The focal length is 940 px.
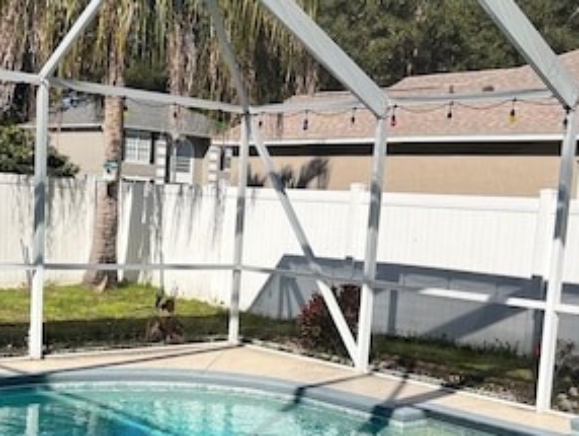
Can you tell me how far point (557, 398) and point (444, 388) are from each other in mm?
1082

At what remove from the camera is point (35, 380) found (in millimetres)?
8888

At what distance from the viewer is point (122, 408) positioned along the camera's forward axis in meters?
8.73

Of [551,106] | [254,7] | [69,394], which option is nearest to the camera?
[69,394]

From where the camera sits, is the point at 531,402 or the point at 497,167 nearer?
the point at 531,402

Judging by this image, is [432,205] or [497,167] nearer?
[432,205]

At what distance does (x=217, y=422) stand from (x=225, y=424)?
102 mm

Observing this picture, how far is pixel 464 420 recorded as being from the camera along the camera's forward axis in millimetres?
8469

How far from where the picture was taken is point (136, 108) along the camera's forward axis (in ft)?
92.1

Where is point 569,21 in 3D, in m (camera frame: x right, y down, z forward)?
(9.19, -6.40, 33.45)

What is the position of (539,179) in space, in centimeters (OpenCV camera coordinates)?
(348, -50, 1386)

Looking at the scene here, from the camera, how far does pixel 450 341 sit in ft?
40.6

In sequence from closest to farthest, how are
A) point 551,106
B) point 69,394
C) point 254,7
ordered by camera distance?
1. point 69,394
2. point 254,7
3. point 551,106

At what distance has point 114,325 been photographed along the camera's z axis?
12047 mm

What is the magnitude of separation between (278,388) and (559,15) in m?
26.8

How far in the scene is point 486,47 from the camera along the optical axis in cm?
2924

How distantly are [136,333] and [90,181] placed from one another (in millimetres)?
4912

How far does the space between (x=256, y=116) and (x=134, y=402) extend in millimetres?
3771

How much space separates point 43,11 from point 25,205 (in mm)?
3660

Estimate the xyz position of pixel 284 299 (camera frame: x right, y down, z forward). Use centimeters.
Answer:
(-8, 117, 1355)

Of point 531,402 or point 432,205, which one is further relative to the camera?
point 432,205

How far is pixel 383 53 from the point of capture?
98.8ft

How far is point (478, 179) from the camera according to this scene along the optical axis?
1459cm
